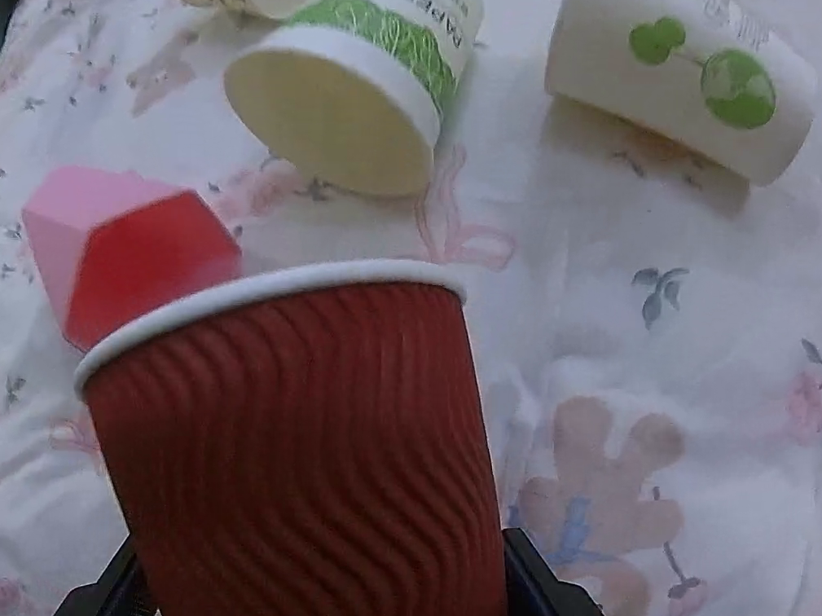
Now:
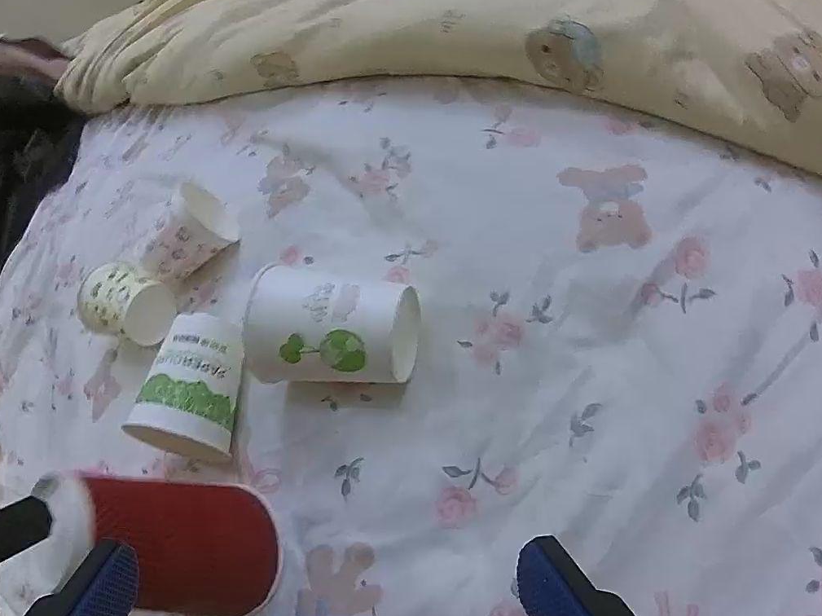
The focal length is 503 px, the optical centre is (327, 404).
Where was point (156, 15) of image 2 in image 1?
out of view
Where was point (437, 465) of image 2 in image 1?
[795, 332]
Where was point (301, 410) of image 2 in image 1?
[572, 155]
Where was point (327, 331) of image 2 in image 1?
[726, 44]
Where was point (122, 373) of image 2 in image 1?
[203, 56]
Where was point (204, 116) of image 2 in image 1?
out of view
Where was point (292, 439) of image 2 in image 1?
[551, 194]
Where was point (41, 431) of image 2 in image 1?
[43, 133]
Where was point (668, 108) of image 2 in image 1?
out of view
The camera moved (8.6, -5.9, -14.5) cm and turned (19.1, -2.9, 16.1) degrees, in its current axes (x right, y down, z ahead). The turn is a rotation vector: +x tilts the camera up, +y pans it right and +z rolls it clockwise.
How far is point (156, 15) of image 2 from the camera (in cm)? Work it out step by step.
Same point in image 1: out of view, so can't triangulate
Depth ≈ 57.1 cm
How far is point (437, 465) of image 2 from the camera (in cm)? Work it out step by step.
Same point in image 1: (795, 332)
Lens distortion: too large to triangulate
Depth ≈ 24.8 cm
